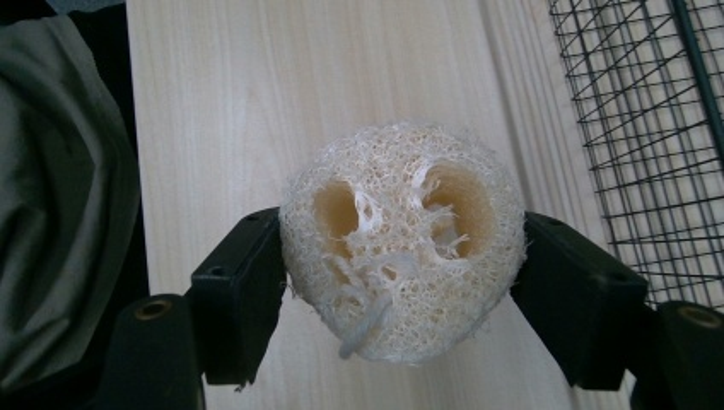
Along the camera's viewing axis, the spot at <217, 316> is 6.8 cm out.
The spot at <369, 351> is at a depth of 8.1 cm.
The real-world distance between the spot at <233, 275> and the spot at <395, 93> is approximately 16.7 cm.
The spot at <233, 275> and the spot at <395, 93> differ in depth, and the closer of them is the spot at <233, 275>.
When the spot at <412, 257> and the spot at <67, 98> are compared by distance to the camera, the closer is the spot at <412, 257>.
